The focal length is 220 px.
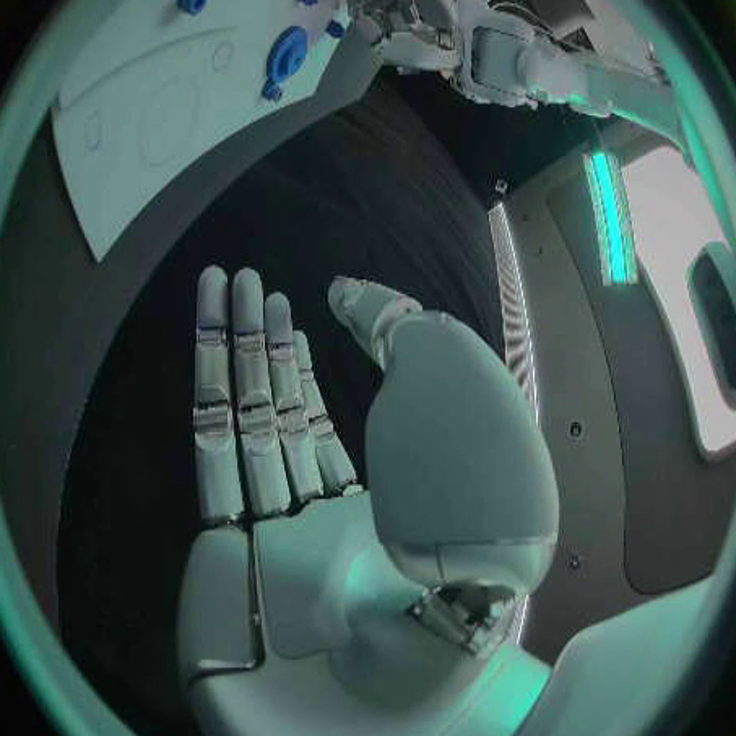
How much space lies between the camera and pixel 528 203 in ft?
5.656

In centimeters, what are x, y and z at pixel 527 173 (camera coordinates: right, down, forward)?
(184.4, -179.7, 174.0)

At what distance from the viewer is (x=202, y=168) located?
0.164 metres

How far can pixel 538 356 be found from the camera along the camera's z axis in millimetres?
1242

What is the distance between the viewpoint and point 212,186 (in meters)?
0.205

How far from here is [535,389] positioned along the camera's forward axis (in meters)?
1.194

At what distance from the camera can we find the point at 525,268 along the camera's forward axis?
61.66 inches

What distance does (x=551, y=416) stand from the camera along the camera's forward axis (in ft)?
3.411

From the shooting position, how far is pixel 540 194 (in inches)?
63.12

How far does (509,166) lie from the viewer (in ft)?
5.867
